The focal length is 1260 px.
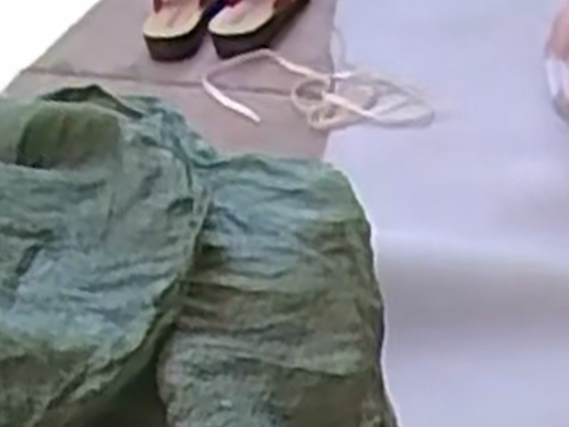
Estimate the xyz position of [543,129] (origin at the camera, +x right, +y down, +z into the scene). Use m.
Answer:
(0.261, -0.085, 1.282)

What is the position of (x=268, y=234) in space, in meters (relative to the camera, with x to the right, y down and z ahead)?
(-0.008, 0.010, 0.609)

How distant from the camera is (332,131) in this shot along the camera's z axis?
53.69 inches

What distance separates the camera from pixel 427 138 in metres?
1.30

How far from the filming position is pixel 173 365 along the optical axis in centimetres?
54.9

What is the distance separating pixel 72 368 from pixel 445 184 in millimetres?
748

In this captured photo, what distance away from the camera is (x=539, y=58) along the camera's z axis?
1394 mm

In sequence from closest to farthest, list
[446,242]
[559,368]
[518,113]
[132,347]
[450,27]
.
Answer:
[132,347] < [559,368] < [446,242] < [518,113] < [450,27]

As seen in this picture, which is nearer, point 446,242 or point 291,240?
point 291,240

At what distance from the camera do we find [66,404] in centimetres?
51.8

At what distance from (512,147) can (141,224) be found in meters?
0.72

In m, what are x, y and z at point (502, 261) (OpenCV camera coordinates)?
(0.189, 0.042, 1.106)

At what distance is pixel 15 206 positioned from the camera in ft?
2.00

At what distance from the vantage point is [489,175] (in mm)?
1220

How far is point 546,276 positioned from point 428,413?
0.708ft

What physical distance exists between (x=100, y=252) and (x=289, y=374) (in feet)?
0.35

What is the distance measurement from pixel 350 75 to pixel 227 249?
0.88m

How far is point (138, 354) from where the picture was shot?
1.772 feet

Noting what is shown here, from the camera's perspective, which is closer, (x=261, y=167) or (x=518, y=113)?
(x=261, y=167)

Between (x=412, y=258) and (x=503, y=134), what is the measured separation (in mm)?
214

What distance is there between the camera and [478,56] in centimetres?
139.1

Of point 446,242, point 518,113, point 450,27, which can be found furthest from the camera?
point 450,27
